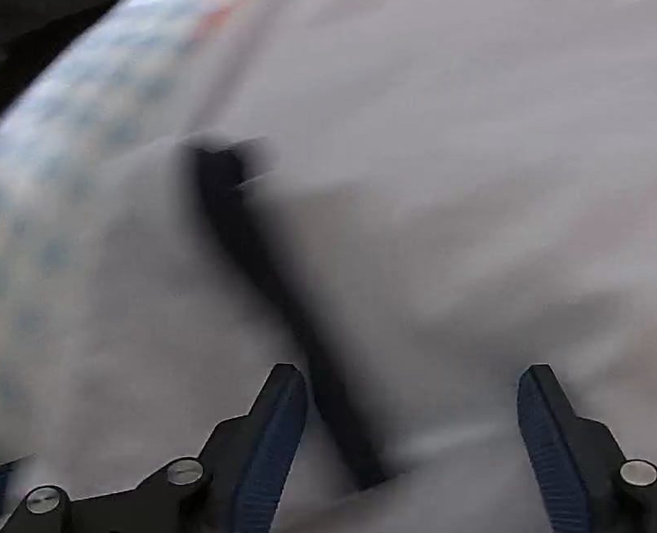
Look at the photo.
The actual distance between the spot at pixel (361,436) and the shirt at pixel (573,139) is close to 4.7 inches.
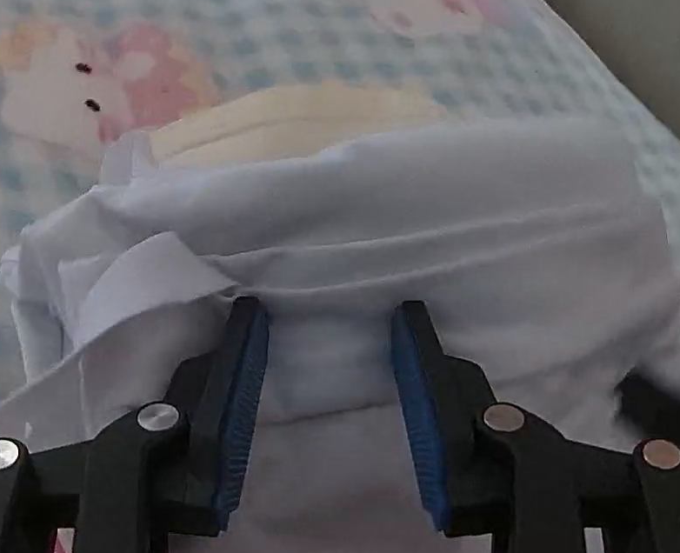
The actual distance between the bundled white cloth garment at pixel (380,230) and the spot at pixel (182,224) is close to 1.8 inches.
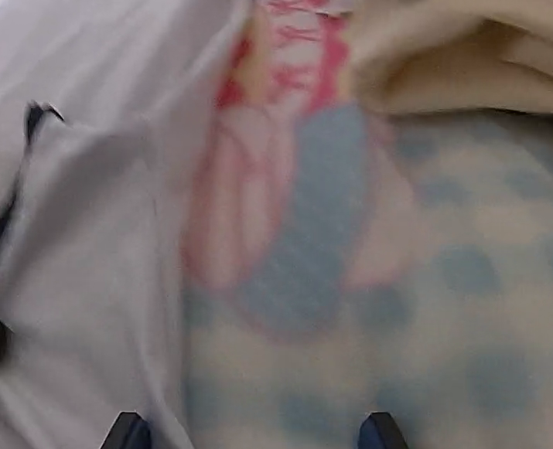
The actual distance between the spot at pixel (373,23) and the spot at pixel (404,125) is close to 1.4 inches.
